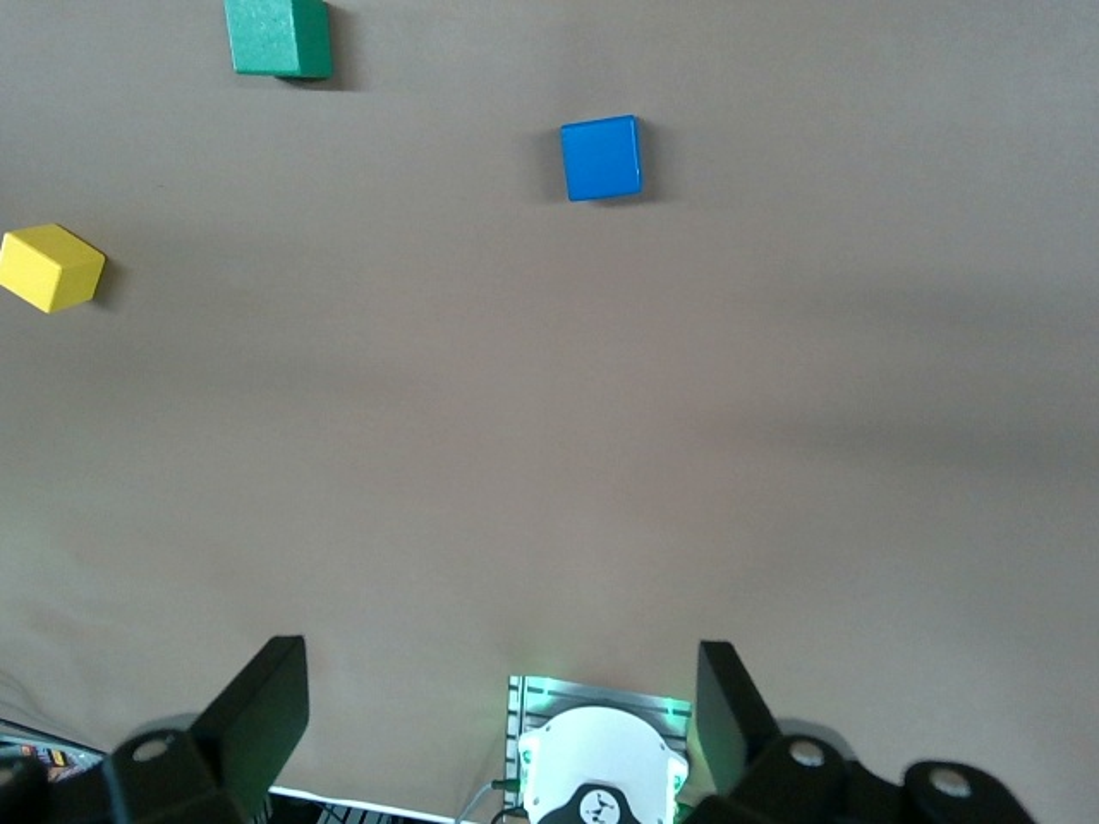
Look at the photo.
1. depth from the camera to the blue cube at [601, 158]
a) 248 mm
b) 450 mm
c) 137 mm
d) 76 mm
b
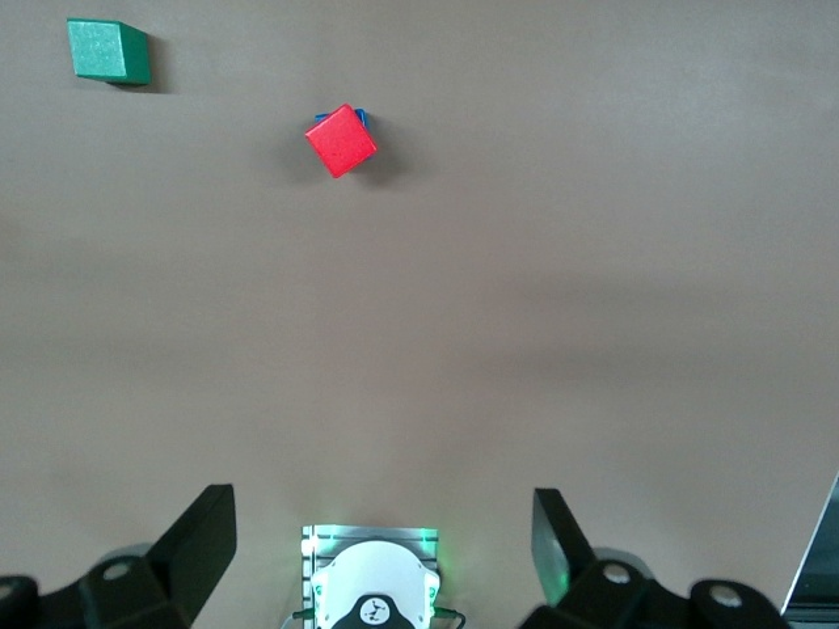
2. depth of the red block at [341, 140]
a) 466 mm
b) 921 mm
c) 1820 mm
a
